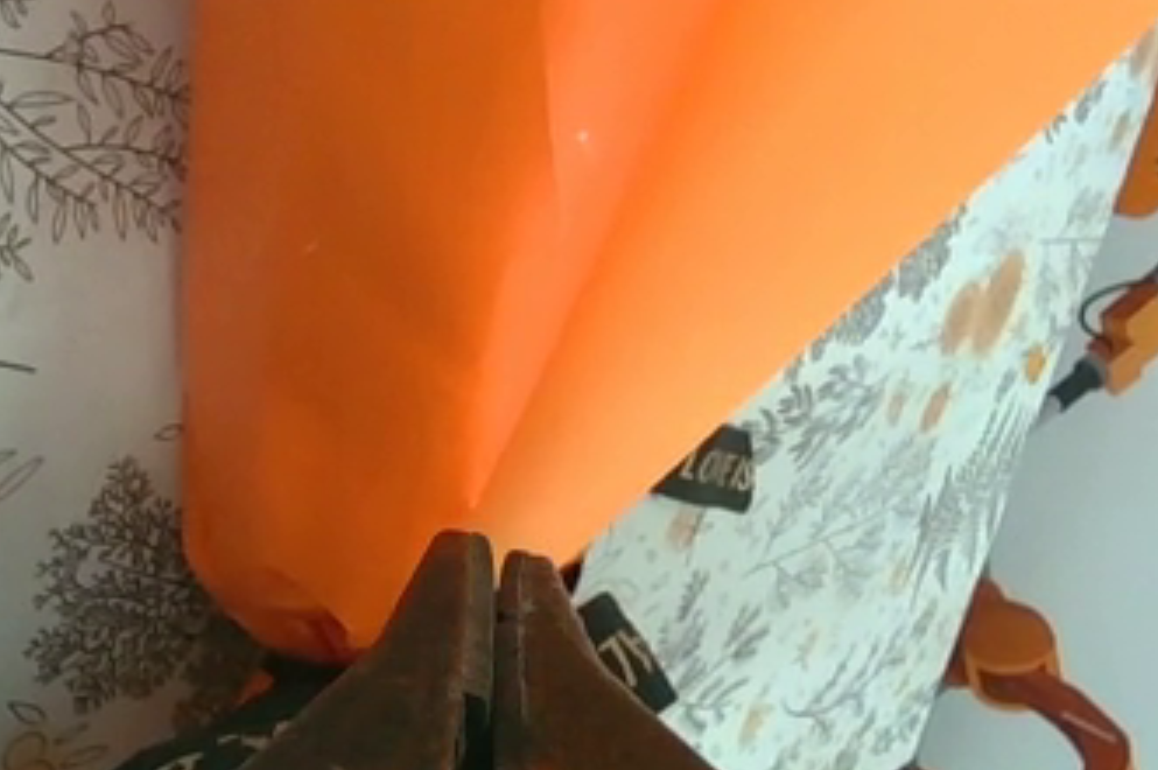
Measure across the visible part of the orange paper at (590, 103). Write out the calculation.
Actual size ≈ 12.3 cm
Edges: (197, 103), (1061, 103)
Size in pixels = 1061 - 197 = 864 px
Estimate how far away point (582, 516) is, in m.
0.204
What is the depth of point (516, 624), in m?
0.116
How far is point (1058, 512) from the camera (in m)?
0.737
